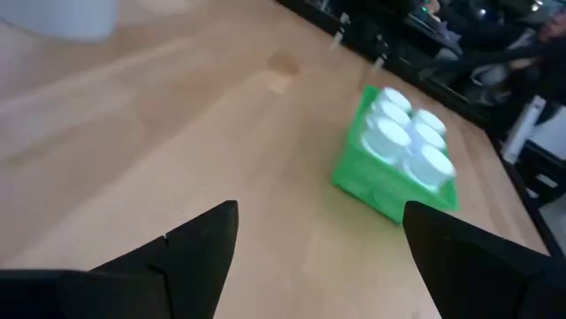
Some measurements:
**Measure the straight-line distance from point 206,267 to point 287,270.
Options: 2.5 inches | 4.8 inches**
4.8 inches

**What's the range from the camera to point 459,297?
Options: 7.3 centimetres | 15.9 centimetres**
7.3 centimetres

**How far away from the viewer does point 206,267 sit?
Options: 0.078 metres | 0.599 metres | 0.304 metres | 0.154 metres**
0.078 metres

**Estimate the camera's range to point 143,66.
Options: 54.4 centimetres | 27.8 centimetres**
27.8 centimetres

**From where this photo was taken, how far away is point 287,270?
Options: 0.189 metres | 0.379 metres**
0.189 metres

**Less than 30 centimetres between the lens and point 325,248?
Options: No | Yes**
Yes

